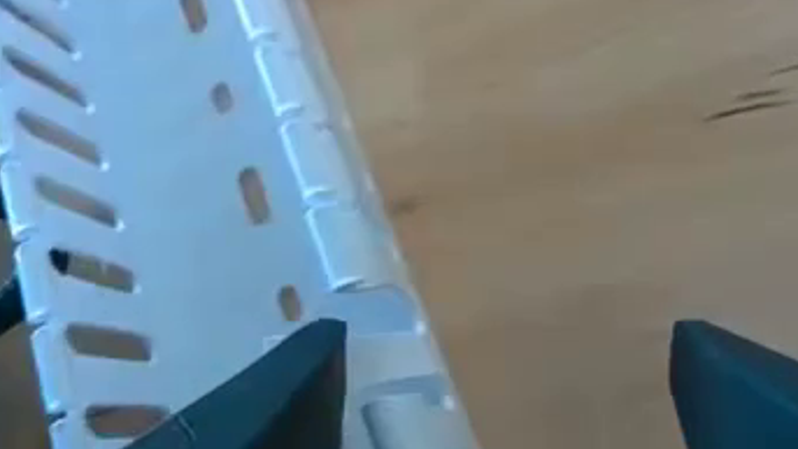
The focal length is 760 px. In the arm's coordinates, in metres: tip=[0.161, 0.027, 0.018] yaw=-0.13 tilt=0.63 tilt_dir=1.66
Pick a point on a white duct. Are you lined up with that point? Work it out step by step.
White duct: pixel (187, 150)
Where the gripper would land if lowered straight down: (520, 375)
Error right in the picture ≈ -0.071 m
Error up in the picture ≈ 0.049 m
Picture right, in the arm's axes = (cos(yaw), sin(yaw)) = (cos(-0.13), sin(-0.13)) = (0.992, -0.130)
Picture up, in the arm's axes = (-sin(yaw), cos(yaw)) = (0.130, 0.992)
Move = error right × picture right + error up × picture up = -0.071 × (0.992, -0.130) + 0.049 × (0.130, 0.992) = (-0.064, 0.058) m
Goal = tip + move = (0.161, 0.027) + (-0.064, 0.058) = (0.097, 0.085) m
Length of the move = √((-0.064)² + 0.058²) = 0.086 m
Lined up (within 0.02 m)? 0.086 ≥ 0.02, so no
